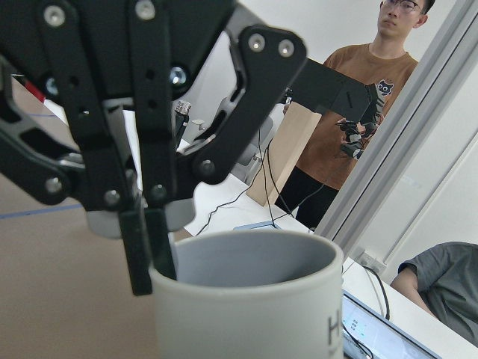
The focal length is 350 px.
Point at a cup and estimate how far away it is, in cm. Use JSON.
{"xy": [253, 300], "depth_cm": 11.9}
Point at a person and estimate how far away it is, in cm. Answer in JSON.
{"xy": [329, 155], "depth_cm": 156.0}
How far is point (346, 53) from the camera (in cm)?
164.4
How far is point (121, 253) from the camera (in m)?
0.58
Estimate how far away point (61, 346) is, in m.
0.40
